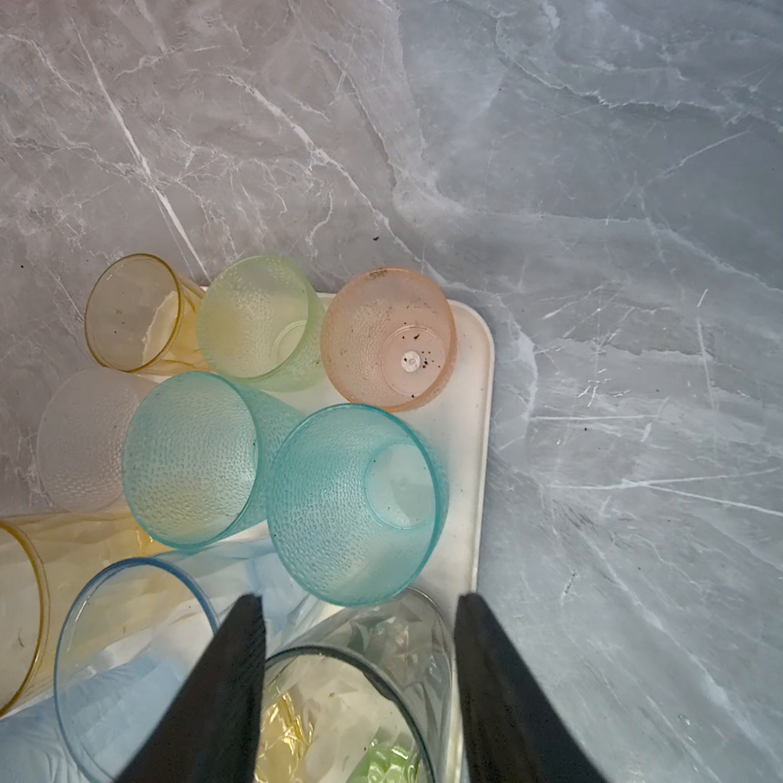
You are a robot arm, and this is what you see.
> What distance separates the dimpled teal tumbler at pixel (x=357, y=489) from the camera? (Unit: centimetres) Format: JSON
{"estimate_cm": 20.5}
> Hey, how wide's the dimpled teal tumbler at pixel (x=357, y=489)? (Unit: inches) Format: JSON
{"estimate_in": 3.1}
